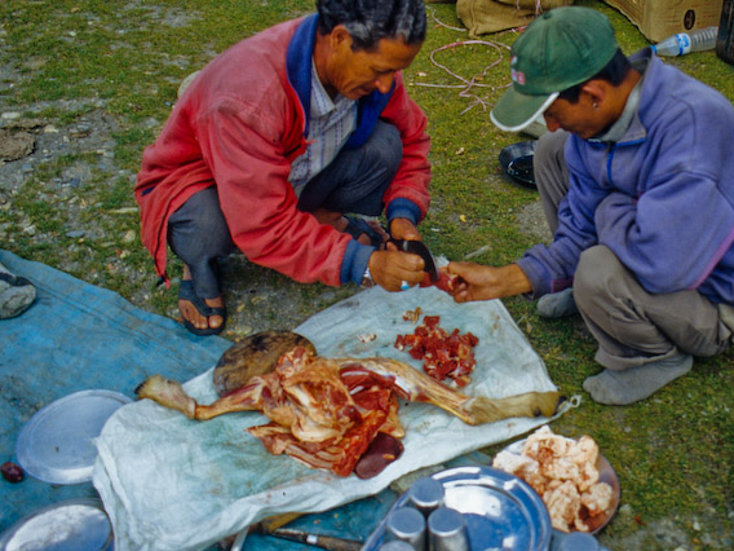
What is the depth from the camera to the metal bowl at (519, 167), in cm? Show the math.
Edge pixels: (526, 140), (526, 188)
Physical span across the line of sight ≈ 28.9 cm
Span in pixels = 188 - 140 = 48 px
Focal length ≈ 770 px
Distance from the camera = focal length × physical span / span in pixels = 770 × 28.9 / 48 = 463.6 cm
